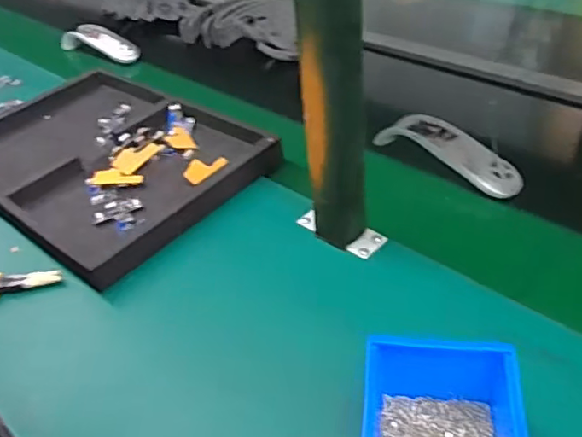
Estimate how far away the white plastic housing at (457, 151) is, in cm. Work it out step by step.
Endpoints: (385, 128), (522, 189)
Physical size ≈ 18.8 cm
Size in the image = sqrt((522 - 385)^2 + (189 - 128)^2) = 150 px
Focal length ≈ 560 px
Depth = focal length * physical size / size in the image = 560 * 18.8 / 150 = 70.2 cm
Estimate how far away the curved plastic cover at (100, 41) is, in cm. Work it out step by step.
Endpoints: (62, 34), (140, 53)
Physical size ≈ 15.7 cm
Size in the image = sqrt((140 - 62)^2 + (53 - 34)^2) = 80 px
Depth = focal length * physical size / size in the image = 560 * 15.7 / 80 = 109.9 cm
